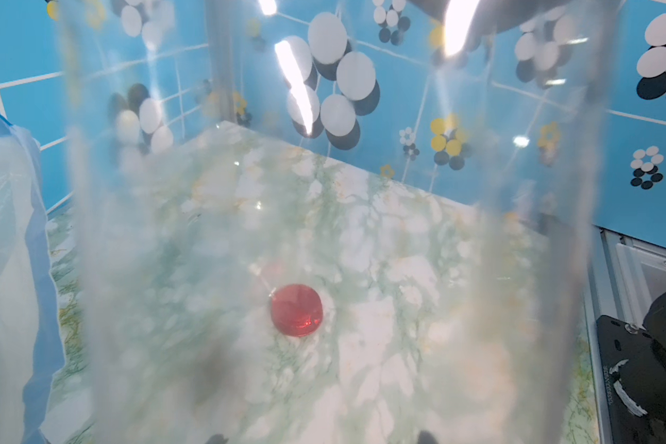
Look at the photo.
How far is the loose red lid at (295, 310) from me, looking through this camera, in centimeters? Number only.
43.1

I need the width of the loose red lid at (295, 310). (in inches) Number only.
2.5

